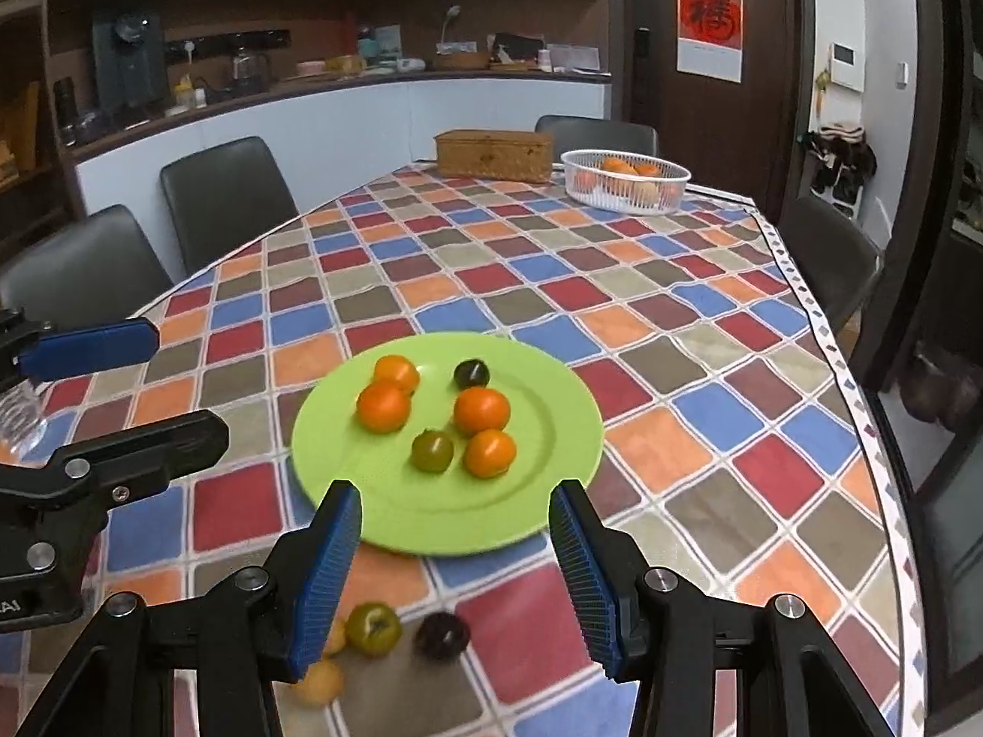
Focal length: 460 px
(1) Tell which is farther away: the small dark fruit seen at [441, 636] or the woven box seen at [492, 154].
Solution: the woven box
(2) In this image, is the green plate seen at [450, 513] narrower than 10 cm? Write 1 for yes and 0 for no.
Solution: 0
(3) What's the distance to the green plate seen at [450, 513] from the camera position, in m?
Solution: 0.269 m
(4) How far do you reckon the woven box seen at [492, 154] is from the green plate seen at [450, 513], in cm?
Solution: 85.0 cm
